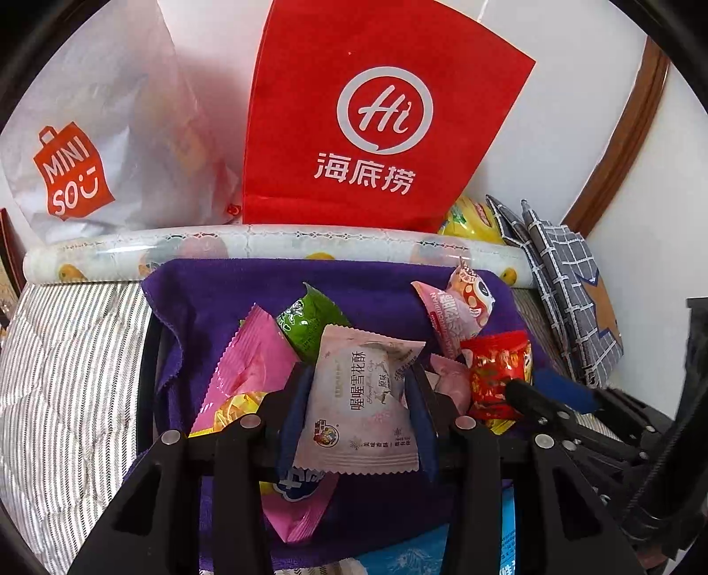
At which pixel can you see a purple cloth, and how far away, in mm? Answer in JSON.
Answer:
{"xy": [213, 300], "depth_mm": 192}

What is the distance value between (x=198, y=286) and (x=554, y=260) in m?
0.40

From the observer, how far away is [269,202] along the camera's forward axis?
0.786 ft

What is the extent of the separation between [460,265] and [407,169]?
0.347 feet

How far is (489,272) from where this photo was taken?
287 mm

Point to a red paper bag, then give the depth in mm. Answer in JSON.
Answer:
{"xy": [376, 110], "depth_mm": 186}

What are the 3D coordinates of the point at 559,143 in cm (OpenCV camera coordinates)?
(38.4, -30.3, 35.1)

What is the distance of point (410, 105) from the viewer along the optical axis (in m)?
0.18

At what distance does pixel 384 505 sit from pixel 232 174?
35.0 centimetres

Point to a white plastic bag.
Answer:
[89, 132]

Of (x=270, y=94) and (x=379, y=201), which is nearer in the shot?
(x=270, y=94)

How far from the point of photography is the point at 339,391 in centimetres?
11.6

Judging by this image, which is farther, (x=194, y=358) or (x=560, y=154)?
(x=560, y=154)

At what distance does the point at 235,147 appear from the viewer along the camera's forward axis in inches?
10.57

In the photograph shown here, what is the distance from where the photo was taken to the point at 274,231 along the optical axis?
0.686ft

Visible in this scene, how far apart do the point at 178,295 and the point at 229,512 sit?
177 mm

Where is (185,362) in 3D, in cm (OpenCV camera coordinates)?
(-11.8, 4.2, 15.3)

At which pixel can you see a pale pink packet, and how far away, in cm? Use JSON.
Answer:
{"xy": [359, 412], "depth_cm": 11.1}

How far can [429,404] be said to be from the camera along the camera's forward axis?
0.08 m

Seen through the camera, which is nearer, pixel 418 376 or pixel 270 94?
pixel 418 376

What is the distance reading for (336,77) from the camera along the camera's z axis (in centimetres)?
15.7
